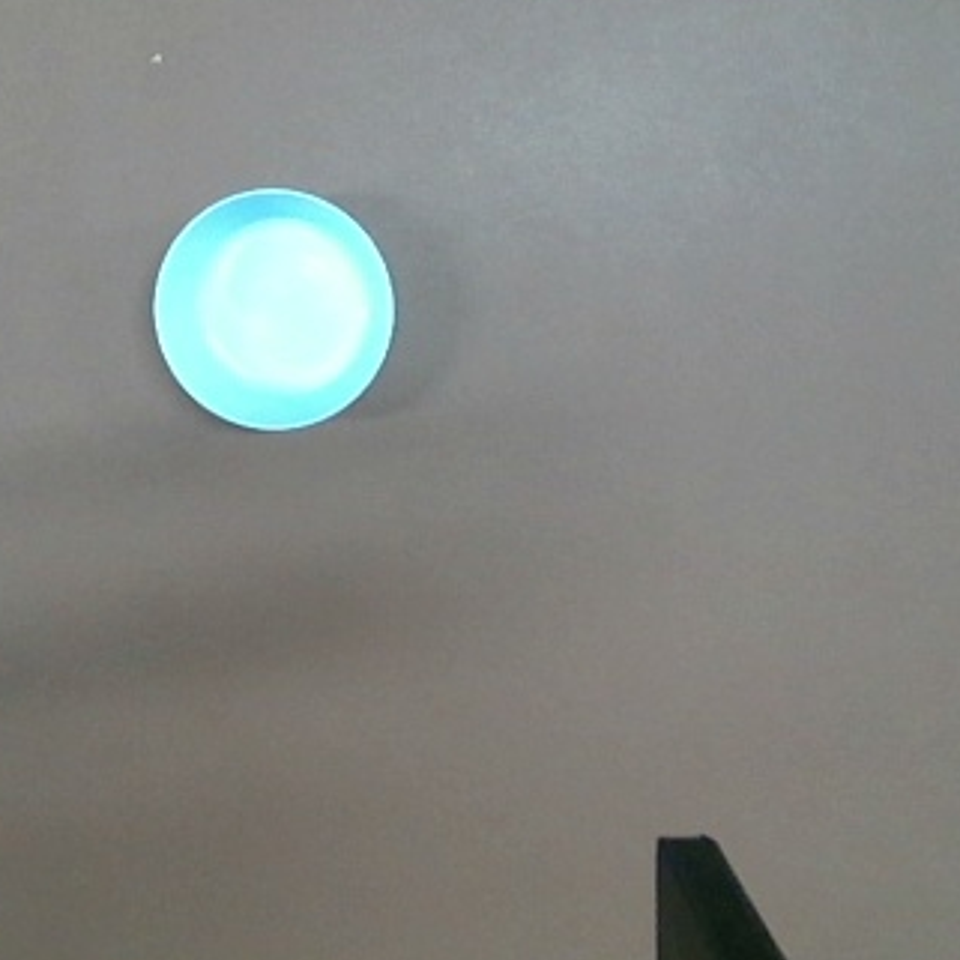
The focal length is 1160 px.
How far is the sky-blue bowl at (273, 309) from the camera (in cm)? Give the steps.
Actual size ≈ 12.1 cm
Opposite edges: (275, 189), (275, 432)
Size in pixels = 432 − 189 = 243 px
Distance from the camera = focal length × actual size ÷ size in pixels = 1160 × 12.1 ÷ 243 = 57.8 cm
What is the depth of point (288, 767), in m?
0.640
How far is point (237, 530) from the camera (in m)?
0.624
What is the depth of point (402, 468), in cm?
61.6
